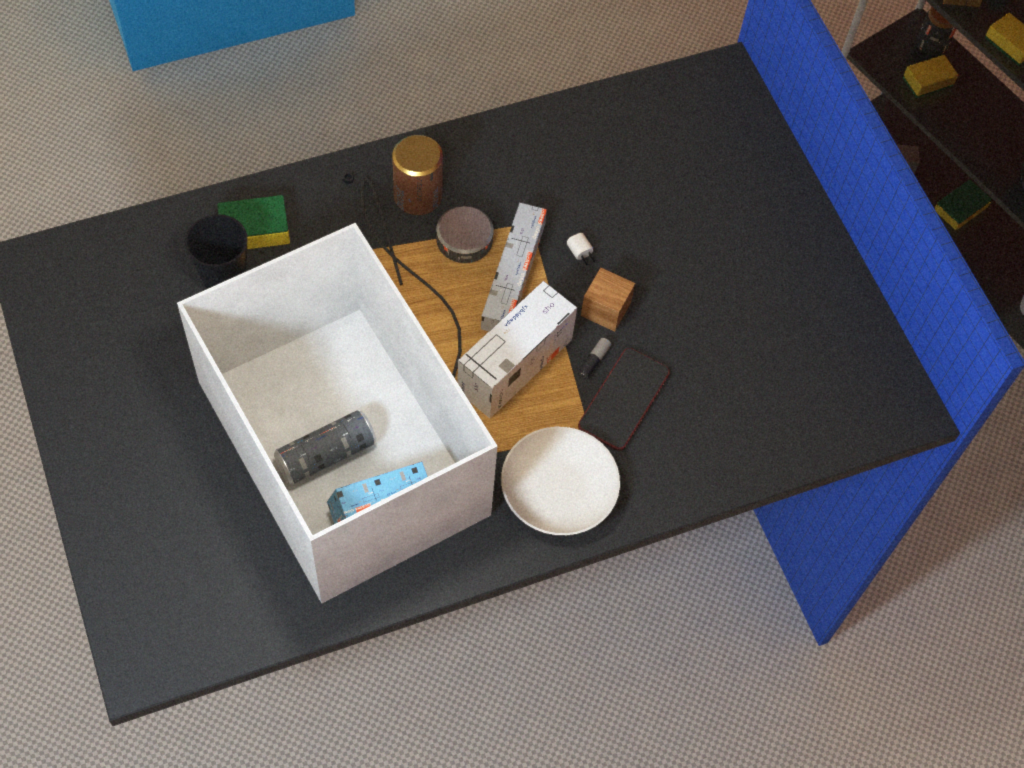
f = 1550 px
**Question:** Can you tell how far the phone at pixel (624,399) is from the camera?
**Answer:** 2.22 m

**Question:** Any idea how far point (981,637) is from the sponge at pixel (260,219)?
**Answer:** 1.69 m

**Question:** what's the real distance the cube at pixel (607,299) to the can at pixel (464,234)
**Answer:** 0.24 m

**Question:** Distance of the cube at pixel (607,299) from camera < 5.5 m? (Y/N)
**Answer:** Y

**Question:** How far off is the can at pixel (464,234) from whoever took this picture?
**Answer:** 2.30 m

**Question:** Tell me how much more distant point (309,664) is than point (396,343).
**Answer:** 0.82 m

